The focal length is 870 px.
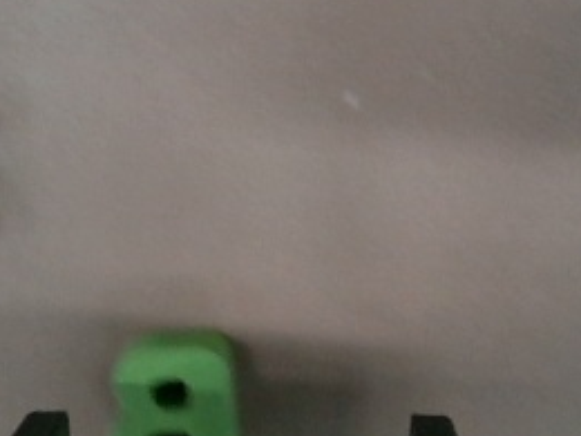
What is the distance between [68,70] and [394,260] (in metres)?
0.071

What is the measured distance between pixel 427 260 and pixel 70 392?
0.079 meters

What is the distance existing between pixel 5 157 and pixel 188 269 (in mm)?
41

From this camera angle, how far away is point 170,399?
0.567 ft

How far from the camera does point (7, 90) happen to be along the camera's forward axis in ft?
0.533

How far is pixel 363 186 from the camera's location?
0.162m

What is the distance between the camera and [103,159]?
0.165 metres

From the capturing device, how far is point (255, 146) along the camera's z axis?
0.162 meters

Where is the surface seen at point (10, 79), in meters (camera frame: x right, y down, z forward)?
(-0.053, -0.026, 0.162)

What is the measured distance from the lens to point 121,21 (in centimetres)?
15.6

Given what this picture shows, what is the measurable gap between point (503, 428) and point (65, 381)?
3.53 inches

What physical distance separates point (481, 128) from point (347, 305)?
0.043 metres

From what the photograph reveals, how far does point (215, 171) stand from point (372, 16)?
0.134 feet

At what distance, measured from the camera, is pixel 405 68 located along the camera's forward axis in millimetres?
154

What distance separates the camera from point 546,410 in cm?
17.4

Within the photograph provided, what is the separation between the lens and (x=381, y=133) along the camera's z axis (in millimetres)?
159

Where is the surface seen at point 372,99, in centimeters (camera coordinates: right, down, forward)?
(1.5, -2.2, 15.7)

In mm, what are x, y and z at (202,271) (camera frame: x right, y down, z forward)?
(-17, 10, 171)
